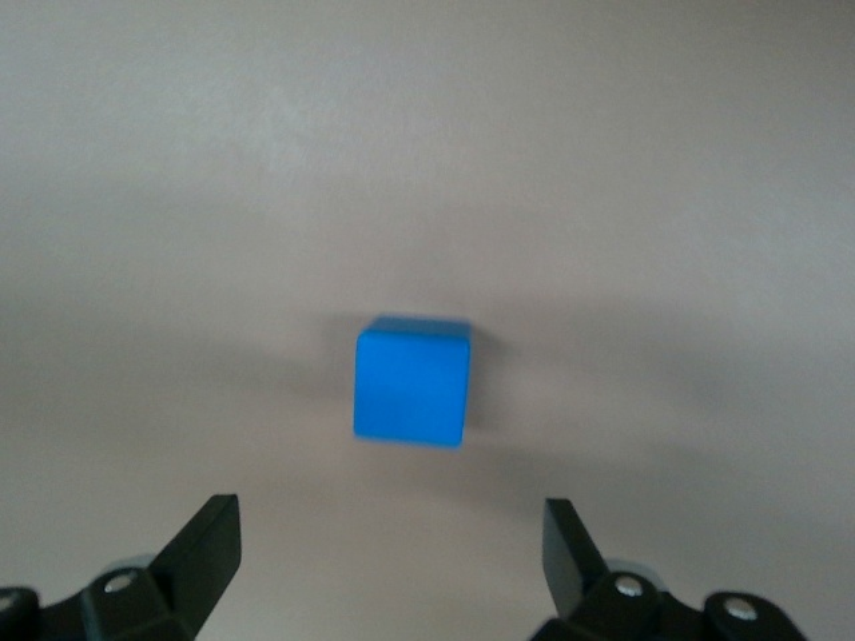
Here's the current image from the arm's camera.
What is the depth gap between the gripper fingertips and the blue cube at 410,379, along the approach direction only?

About 6.5 centimeters

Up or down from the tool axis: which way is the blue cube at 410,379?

Up

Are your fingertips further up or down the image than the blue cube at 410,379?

Down

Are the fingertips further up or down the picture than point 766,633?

Up

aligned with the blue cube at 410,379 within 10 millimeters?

No

